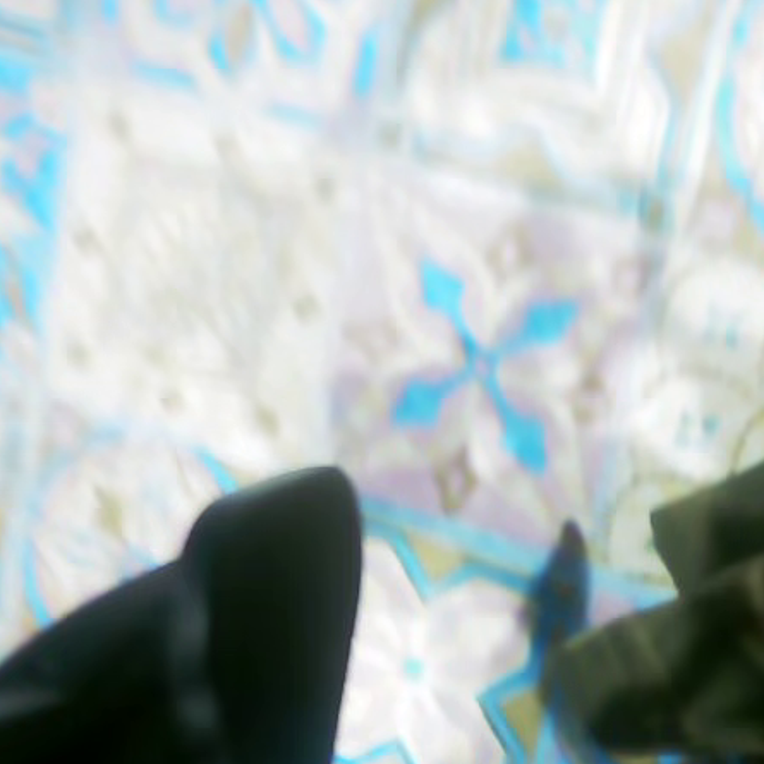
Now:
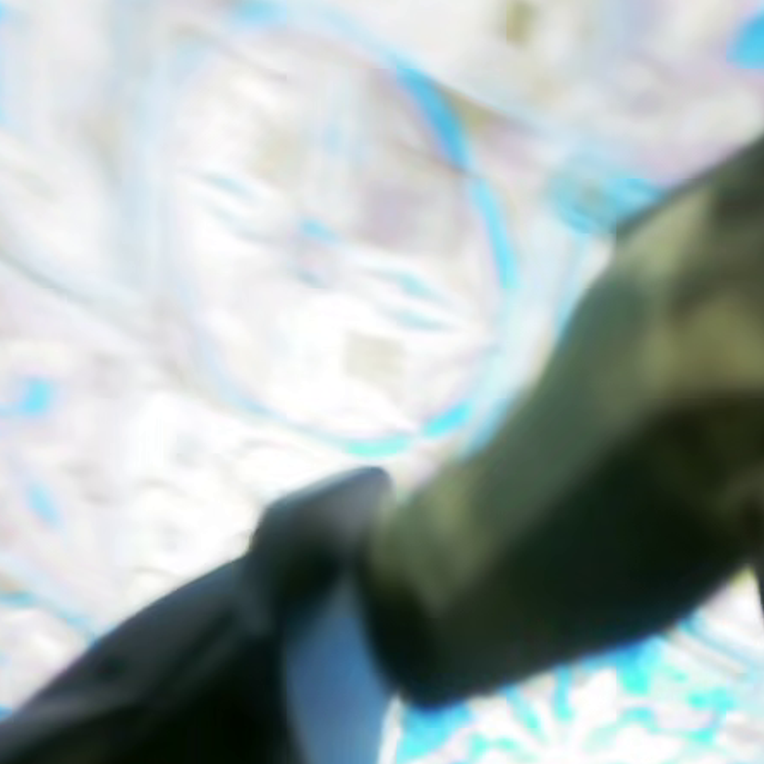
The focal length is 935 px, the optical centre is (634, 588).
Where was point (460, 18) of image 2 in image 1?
[230, 424]
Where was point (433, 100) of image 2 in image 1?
[216, 471]
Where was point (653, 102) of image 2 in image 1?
[352, 457]
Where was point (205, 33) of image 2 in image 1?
[63, 448]
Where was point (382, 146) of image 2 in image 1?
[183, 503]
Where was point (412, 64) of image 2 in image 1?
[202, 452]
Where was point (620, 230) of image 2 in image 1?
hidden
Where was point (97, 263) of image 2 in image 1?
out of view
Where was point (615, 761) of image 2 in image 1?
out of view
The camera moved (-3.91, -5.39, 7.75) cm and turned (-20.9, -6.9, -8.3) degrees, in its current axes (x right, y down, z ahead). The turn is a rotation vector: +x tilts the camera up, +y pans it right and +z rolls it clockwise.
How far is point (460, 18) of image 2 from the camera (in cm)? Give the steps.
In image 1: (230, 424)
Lens distortion: small
With the camera's turn undone = (230, 424) rotated by (20.9, 6.9, 8.3) degrees = (364, -11)
Shift in x = 364 - 460 = -96 px
Pixels from centre = 364 - 634 = -270 px
Depth = (focal length * move right - pixels from centre * move ahead) / shift = (935 * (-3.91) - (-270) * 7.75) / (-96) = (-3655.85 - (-2092.5)) / (-96) = -1563.35 / (-96) = 16.3 cm
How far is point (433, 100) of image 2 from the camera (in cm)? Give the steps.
In image 1: (216, 471)
Lens distortion: small
With the camera's turn undone = (216, 471) rotated by (20.9, 6.9, 8.3) degrees = (349, 46)
Shift in x = 349 - 433 = -84 px
Pixels from centre = 349 - 634 = -285 px
Depth = (focal length * move right - pixels from centre * move ahead) / shift = (935 * (-3.91) - (-285) * 7.75) / (-84) = (-3655.85 - (-2208.75)) / (-84) = -1447.1 / (-84) = 17.2 cm
